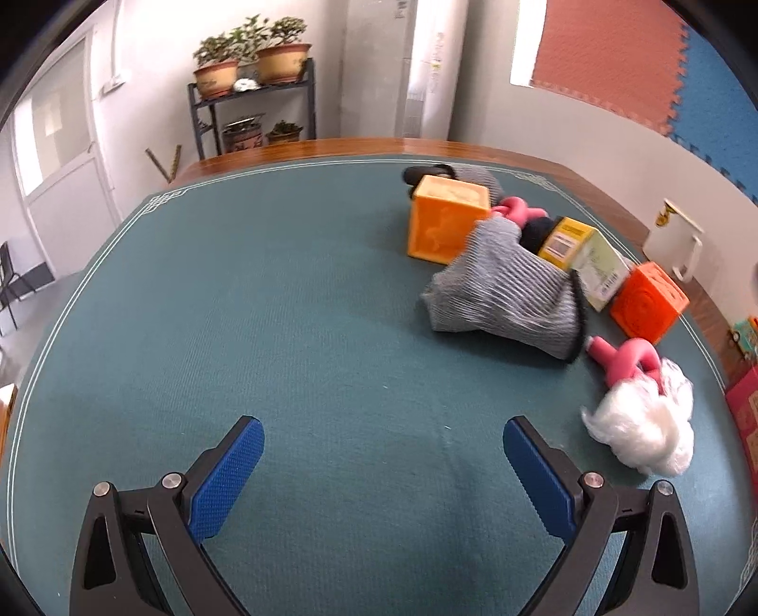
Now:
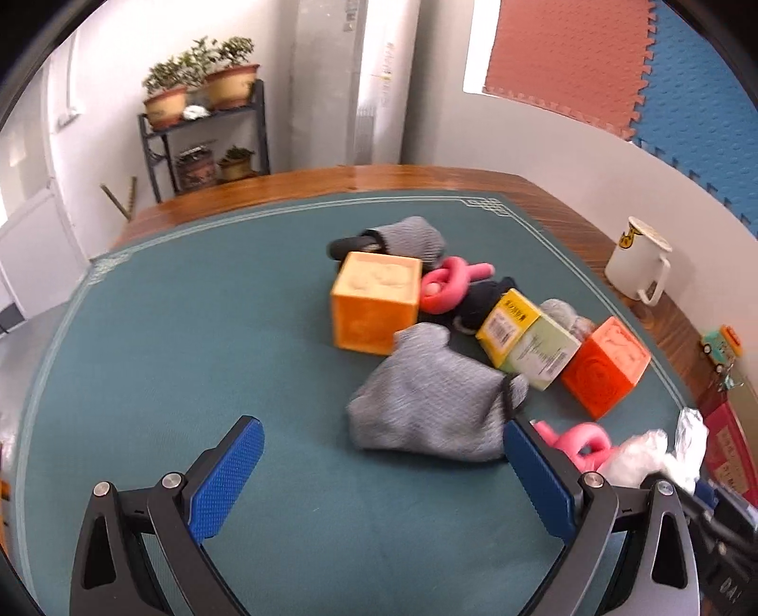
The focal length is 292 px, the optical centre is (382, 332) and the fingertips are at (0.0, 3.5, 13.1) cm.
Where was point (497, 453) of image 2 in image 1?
[569, 340]
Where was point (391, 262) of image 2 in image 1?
[462, 186]
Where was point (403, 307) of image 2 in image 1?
[477, 212]
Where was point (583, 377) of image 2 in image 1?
[630, 308]
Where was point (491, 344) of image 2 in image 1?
[553, 258]
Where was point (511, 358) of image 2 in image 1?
[573, 266]
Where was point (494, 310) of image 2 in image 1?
[552, 233]
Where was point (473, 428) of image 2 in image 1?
[548, 309]
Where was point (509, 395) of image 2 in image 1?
[578, 285]
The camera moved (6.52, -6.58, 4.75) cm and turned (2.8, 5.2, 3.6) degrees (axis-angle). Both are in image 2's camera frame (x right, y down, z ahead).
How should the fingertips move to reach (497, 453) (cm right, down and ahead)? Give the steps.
Match in image 1: (569, 340)
Lens distortion: too large to triangulate
Estimated depth ≈ 14.7 cm
Right of the camera ≈ 6.5 cm
Down from the camera ≈ 6.9 cm
Offset = (right, down, depth) - fingertips = (6.5, 6.9, 14.7) - (0.0, 3.5, 13.1) = (6.5, 3.4, 1.6) cm
Between the fingers? no
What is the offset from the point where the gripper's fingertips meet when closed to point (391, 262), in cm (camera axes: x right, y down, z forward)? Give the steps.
Match in image 1: (462, 186)
Lens distortion: too large to triangulate
Estimated depth ≈ 21.1 cm
Right of the camera ≈ 0.6 cm
Down from the camera ≈ -5.2 cm
Offset = (right, down, depth) - fingertips = (0.6, -5.2, 21.1) - (0.0, 3.5, 13.1) = (0.6, -8.7, 8.0) cm
Between the fingers? no
